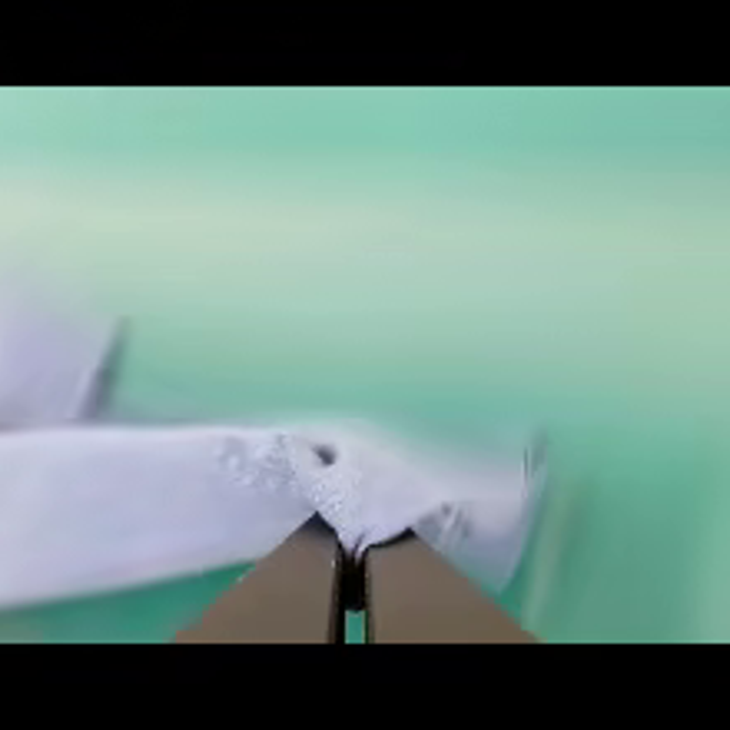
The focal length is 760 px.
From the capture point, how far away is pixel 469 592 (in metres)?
0.117

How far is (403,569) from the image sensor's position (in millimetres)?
126

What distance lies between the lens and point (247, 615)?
10.8 cm

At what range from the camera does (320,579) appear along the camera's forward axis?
124 millimetres

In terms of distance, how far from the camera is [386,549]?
5.33 inches

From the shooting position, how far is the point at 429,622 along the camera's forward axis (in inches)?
4.21
